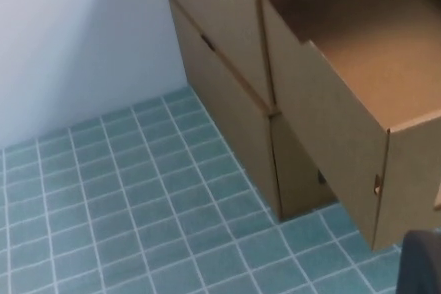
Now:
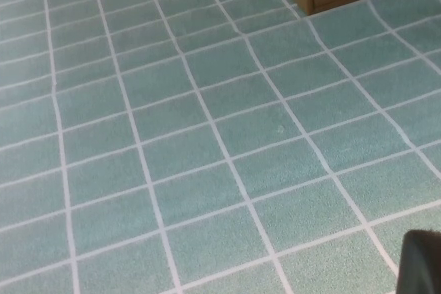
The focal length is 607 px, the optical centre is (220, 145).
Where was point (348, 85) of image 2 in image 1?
[307, 289]
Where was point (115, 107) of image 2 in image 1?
out of view
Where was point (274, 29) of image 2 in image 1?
[255, 232]
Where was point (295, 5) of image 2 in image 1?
[269, 209]
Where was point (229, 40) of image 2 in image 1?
[225, 244]
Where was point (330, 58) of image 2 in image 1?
[295, 263]
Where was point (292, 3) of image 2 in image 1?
[267, 206]
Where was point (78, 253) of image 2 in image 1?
out of view
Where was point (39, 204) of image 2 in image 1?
out of view
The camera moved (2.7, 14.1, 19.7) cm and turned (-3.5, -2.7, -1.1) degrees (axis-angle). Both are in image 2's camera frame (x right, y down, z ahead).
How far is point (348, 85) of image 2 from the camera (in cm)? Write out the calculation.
Same point in image 1: (307, 289)
Lens distortion: small
Without the rotation = (307, 289) rotated by (3.5, 2.7, 1.1) degrees = (333, 253)
Disparity in y = 253 - 85 = 168 px
Pixels from centre = 253 - 145 = 108 px
Depth = (focal length * move down - pixels from centre * move ahead) / disparity = (607 * 14.1 - 108 * 19.7) / 168 = (8558.7 - 2127.6) / 168 = 6431.1 / 168 = 38.3 cm
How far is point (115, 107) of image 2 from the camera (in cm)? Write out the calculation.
Same point in image 1: out of view, so can't triangulate
Estimated depth: about 41.0 cm
